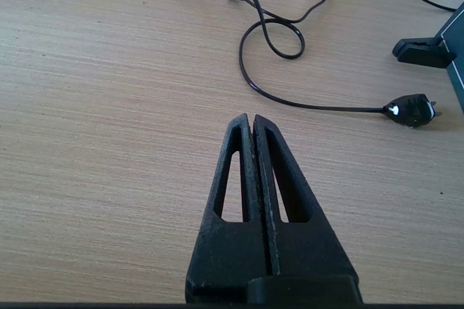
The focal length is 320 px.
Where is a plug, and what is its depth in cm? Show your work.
Location: (410, 111)
Edges: (389, 117), (435, 103)
Apparent size = √((435 − 389)² + (117 − 103)²) = 48 px
Physical size ≈ 4.7 cm
Distance = focal length × physical size ÷ apparent size = 320 × 4.7 ÷ 48 = 31.3 cm
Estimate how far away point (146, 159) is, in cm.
26.0
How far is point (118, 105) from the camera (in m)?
0.287
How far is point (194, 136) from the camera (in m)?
0.278
